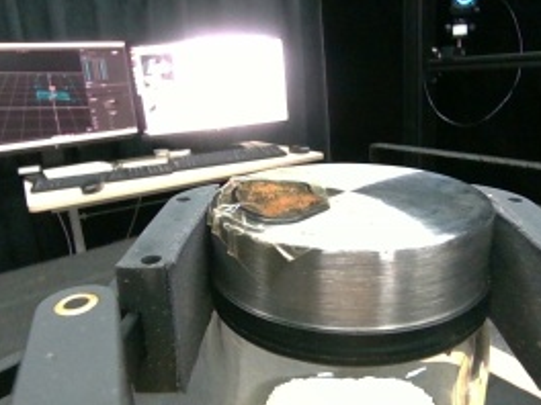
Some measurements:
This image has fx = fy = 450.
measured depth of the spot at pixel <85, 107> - 1.8 m
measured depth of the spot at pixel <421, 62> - 1.3 m
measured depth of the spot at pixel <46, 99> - 1.7 m
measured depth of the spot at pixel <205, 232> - 0.1 m
